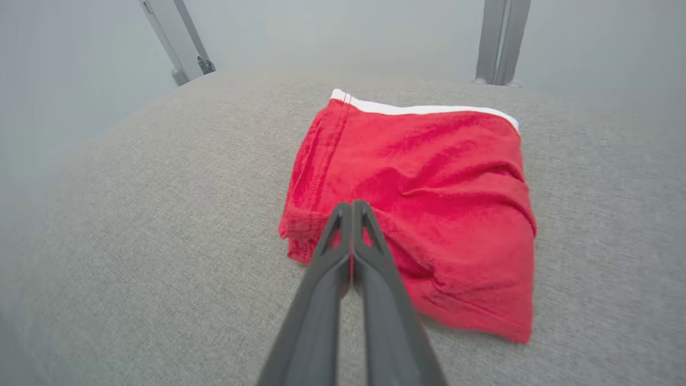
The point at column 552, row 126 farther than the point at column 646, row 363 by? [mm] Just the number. 132
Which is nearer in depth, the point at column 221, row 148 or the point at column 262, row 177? point at column 262, row 177
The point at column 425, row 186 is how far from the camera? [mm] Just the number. 194
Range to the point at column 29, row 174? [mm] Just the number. 777
